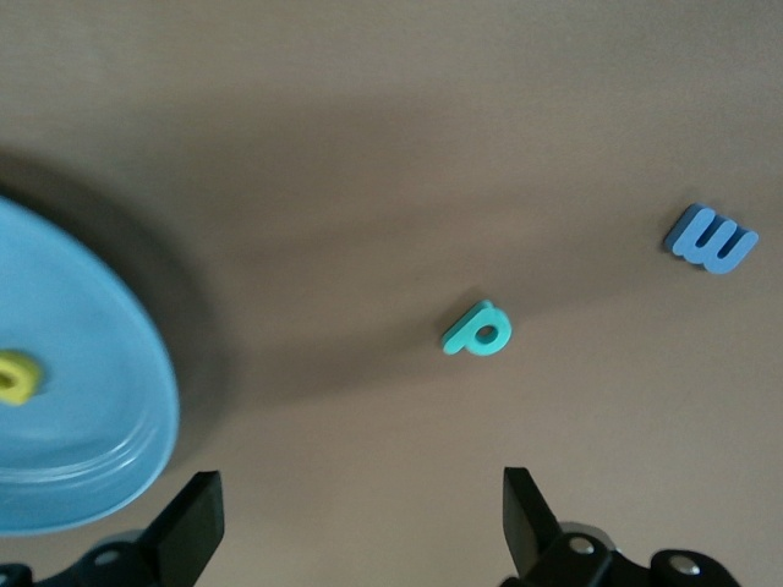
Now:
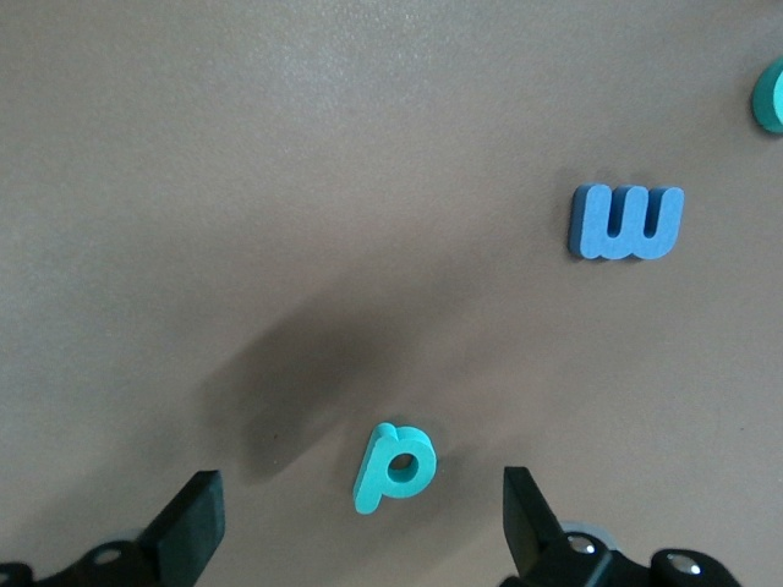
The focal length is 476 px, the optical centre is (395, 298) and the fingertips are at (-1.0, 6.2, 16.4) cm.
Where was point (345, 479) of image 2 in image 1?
[443, 325]
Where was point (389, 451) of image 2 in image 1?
[484, 321]
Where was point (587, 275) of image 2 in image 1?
[664, 264]
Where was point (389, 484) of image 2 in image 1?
[472, 342]
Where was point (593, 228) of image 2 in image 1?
[689, 236]
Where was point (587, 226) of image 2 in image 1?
[686, 233]
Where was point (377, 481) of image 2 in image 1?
[466, 336]
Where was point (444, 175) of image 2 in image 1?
[616, 157]
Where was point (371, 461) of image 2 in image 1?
[469, 322]
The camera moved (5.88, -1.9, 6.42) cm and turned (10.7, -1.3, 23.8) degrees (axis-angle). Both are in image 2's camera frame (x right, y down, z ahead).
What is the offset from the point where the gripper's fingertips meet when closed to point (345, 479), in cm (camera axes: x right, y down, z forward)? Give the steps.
Match in image 1: (443, 325)
Lens distortion: small
Without the rotation = (443, 325) rotated by (-10.7, 1.3, -23.8) degrees = (481, 389)
Parallax in x = 481 − 345 = 136 px
Pixels from centre = 481 − 395 = 86 px
Depth = (focal length × move right − pixels from centre × move ahead) / parallax = (476 × 5.88 − 86 × 6.42) / 136 = (2798.88 − 552.12) / 136 = 2246.76 / 136 = 16.5 cm
Right of the camera = (x − centre x) × depth / focal length = (345 − 395) × 16.5 / 476 = -1.7 cm
Down from the camera = (y − centre y) × depth / focal length = (479 − 298) × 16.5 / 476 = 6.3 cm
From the fingertips = (right, down, depth) − fingertips = (-1.7, 6.3, 16.5) − (-1.0, 6.2, 16.4) = (-0.7, 0.1, 0.1) cm
Between the fingers? yes
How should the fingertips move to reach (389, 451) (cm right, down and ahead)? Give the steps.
Match in image 1: (484, 321)
Lens distortion: small
Without the rotation = (484, 321) rotated by (-10.7, 1.3, -23.8) degrees = (517, 368)
Parallax in x = 517 − 389 = 128 px
Pixels from centre = 517 − 395 = 122 px
Depth = (focal length × move right − pixels from centre × move ahead) / parallax = (476 × 5.88 − 122 × 6.42) / 128 = (2798.88 − 783.24) / 128 = 2015.64 / 128 = 15.7 cm
Right of the camera = (x − centre x) × depth / focal length = (389 − 395) × 15.7 / 476 = -0.2 cm
Down from the camera = (y − centre y) × depth / focal length = (451 − 298) × 15.7 / 476 = 5.0 cm
From the fingertips = (right, down, depth) − fingertips = (-0.2, 5.0, 15.7) − (-1.0, 6.2, 16.4) = (0.8, -1.2, -0.7) cm
Between the fingers? maybe
